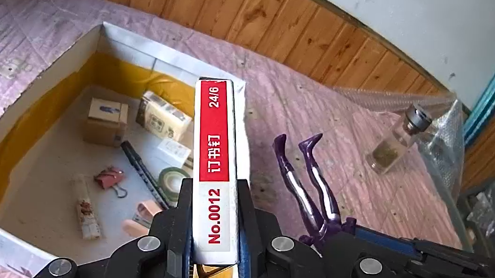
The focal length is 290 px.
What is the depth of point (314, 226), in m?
0.138
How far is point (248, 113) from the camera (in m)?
0.566
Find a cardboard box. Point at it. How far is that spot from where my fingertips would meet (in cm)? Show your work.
Where the fingertips would meet: at (211, 188), depth ≈ 13.1 cm
Cardboard box: at (104, 124), depth ≈ 34.2 cm
Ahead = object depth - fingertip depth = 34.2 - 13.1 = 21.1 cm
Right of the fingertips ≈ -13.2 cm
Down from the fingertips ≈ -2.0 cm
Distance = √(ahead² + right² + down²) = √(21.1² + (-13.2)² + (-2.0)²) = 25.0 cm
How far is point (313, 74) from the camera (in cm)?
81.9
